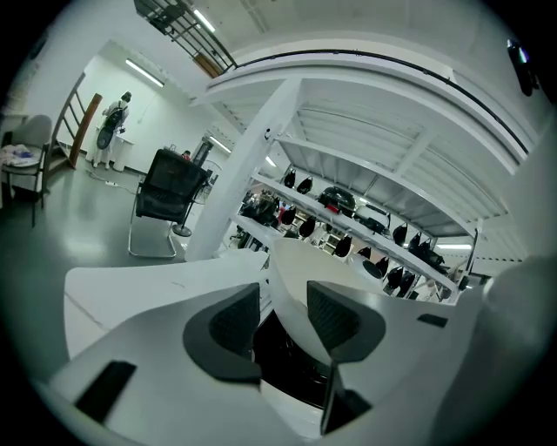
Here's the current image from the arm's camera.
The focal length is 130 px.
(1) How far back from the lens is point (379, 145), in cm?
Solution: About 161.1 centimeters
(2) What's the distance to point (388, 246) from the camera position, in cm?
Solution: About 69.5 centimeters
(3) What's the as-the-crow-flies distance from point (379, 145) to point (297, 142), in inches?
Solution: About 63.3 inches
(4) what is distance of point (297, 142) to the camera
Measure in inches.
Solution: About 41.3 inches
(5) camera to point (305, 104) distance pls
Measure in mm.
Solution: About 1682 millimeters
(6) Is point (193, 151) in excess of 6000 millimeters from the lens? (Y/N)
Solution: N
